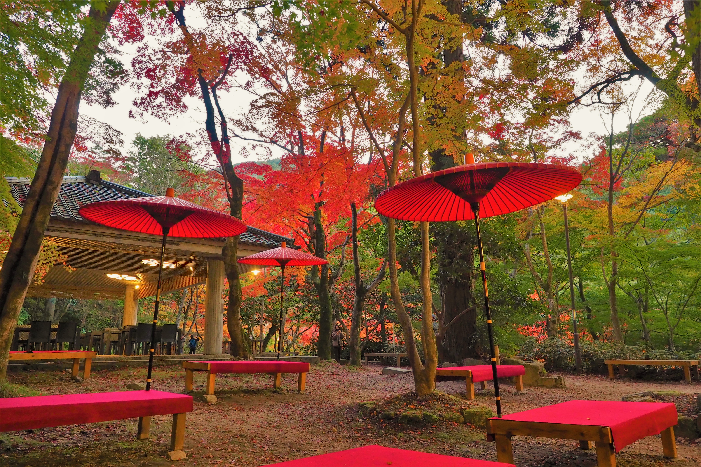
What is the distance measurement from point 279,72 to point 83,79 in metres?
6.99

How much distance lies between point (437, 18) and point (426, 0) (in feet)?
6.83

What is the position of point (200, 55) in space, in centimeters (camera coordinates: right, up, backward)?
(-340, 403, -938)

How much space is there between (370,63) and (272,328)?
1185 centimetres

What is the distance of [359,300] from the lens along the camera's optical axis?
464 inches

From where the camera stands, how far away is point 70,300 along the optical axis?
19.6m

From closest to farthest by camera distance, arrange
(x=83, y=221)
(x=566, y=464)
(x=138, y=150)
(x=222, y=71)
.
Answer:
(x=566, y=464) → (x=83, y=221) → (x=222, y=71) → (x=138, y=150)

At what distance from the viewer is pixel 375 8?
465cm

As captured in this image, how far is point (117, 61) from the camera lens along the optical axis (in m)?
6.36

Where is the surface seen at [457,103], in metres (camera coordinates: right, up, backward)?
(1.70, 2.08, -6.61)

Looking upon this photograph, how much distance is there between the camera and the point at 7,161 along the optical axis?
16.3ft

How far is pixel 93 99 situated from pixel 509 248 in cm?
912

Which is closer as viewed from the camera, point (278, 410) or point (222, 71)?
point (278, 410)

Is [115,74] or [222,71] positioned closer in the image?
[115,74]

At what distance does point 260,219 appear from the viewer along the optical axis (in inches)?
595

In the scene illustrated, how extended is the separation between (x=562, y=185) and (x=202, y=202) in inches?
589

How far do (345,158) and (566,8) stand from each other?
18.9 feet

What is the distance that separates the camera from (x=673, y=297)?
12.2 meters

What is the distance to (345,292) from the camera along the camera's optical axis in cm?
1659

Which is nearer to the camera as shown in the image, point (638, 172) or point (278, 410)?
point (278, 410)

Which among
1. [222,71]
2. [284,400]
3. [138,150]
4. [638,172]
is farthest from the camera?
[138,150]

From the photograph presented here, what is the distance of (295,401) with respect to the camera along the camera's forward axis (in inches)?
250

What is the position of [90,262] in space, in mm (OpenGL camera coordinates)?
(-7368, -820, -11727)
